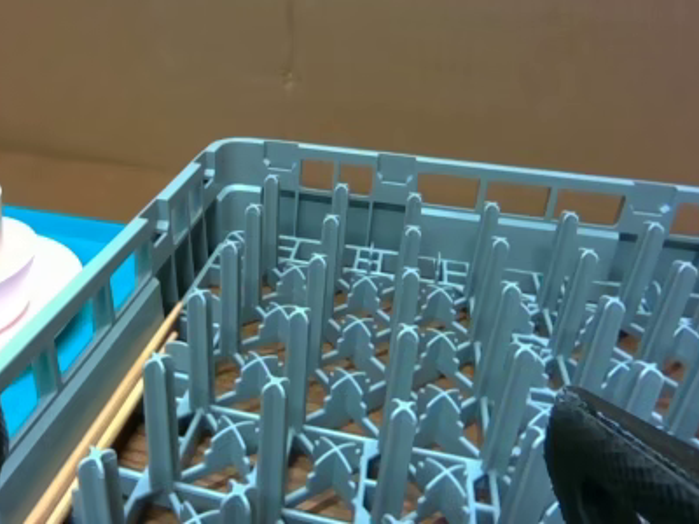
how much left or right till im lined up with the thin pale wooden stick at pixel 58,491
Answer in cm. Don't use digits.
Left: ten centimetres.
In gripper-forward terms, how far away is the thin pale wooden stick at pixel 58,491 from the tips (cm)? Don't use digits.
Ten centimetres.
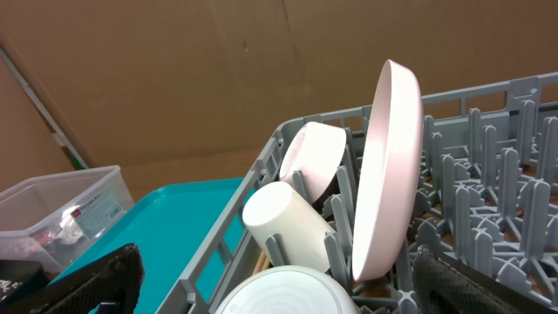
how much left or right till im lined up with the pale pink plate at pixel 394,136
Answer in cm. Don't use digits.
Right: seven centimetres.
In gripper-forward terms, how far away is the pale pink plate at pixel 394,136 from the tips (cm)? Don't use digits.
Eight centimetres.
